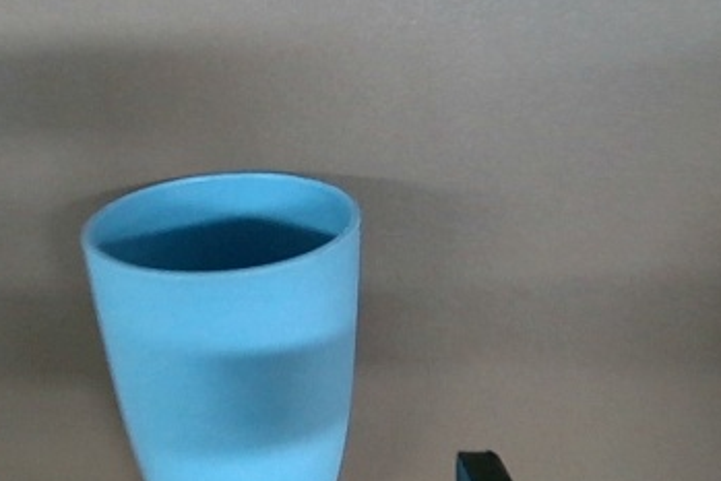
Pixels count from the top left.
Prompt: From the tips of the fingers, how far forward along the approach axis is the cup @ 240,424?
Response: Looks like 2.2 in.

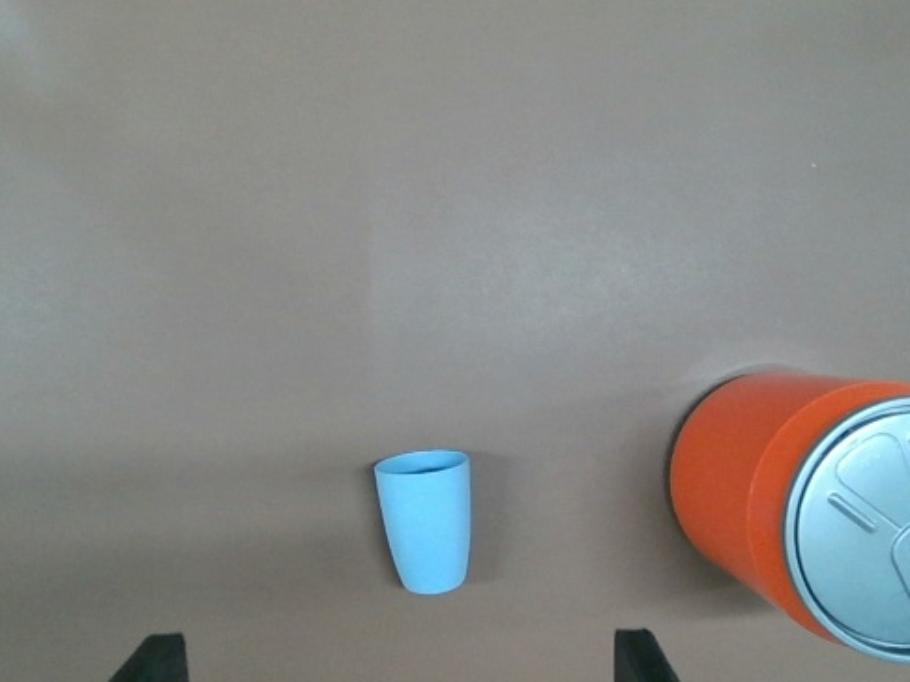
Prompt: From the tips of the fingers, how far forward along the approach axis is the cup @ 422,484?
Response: Looks like 15.9 in.

